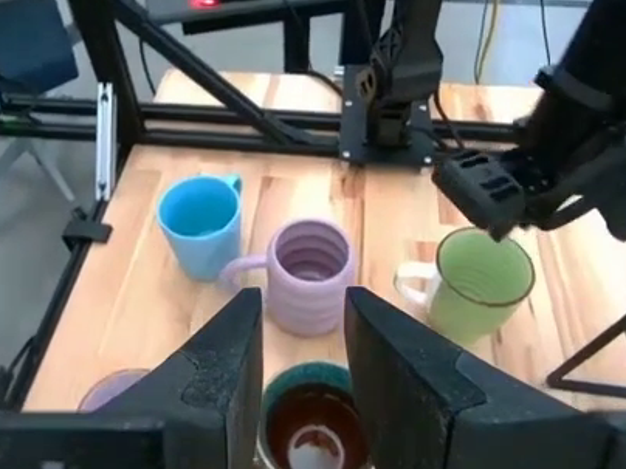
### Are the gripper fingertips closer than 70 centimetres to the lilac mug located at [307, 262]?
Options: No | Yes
Yes

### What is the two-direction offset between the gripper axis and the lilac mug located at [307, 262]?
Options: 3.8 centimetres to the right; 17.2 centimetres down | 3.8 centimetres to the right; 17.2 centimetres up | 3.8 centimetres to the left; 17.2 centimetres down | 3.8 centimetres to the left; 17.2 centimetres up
3.8 centimetres to the right; 17.2 centimetres down

